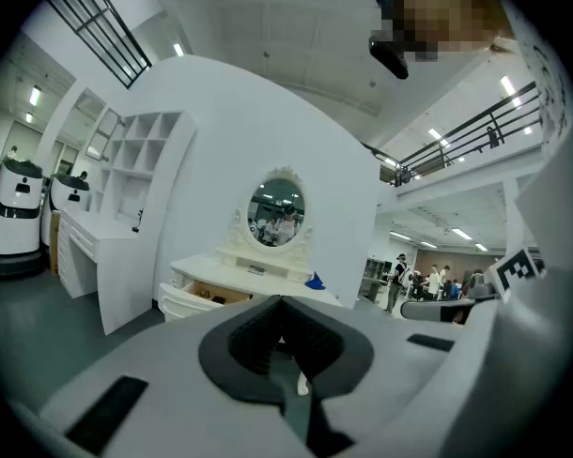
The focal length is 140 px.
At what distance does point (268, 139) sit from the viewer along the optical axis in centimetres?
114.5

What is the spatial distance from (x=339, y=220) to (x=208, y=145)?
137.6 centimetres

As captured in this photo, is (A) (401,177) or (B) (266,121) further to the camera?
(A) (401,177)

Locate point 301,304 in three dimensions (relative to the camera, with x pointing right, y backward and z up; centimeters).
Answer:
(1.0, -9.3, -5.3)

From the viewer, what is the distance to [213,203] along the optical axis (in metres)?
1.092

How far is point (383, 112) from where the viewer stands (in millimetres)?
3642

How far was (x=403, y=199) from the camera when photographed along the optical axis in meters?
3.074

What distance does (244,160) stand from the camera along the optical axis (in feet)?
3.682

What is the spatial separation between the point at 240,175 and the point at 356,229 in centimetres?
111.7

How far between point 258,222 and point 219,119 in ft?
3.714

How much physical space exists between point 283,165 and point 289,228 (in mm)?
539

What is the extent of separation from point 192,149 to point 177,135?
209 mm

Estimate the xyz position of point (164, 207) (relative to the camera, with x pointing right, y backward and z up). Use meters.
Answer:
(-1.090, -1.027, 0.188)

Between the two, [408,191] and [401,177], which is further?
[401,177]

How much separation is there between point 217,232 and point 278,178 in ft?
2.188

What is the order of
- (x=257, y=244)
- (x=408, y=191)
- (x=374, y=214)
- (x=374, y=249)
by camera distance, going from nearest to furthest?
(x=257, y=244) < (x=374, y=214) < (x=408, y=191) < (x=374, y=249)

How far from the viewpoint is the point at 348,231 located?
1.193 m

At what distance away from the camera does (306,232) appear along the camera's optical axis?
111.8 cm

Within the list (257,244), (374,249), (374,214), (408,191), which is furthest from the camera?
(374,249)

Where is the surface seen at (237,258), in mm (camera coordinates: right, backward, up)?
(-349, -965, -212)

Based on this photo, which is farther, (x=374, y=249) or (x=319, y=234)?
(x=374, y=249)

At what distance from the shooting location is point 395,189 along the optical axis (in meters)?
3.323

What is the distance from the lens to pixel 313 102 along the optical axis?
402.6 cm
